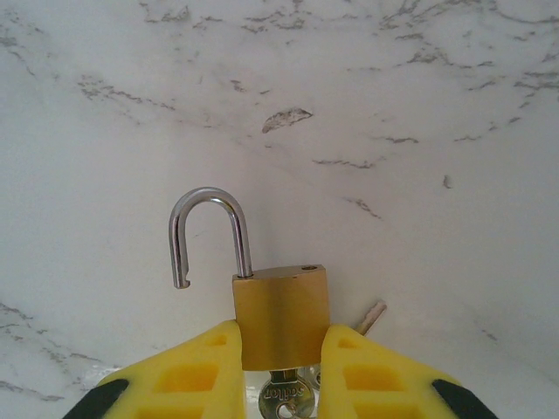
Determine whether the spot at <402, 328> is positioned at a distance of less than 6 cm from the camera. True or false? false
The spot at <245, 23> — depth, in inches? 3.8 in
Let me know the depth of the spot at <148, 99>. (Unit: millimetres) 101 mm
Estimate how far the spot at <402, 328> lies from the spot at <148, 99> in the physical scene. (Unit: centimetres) 10.0 cm
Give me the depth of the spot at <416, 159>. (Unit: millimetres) 97 mm
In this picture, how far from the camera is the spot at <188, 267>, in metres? 0.096 m
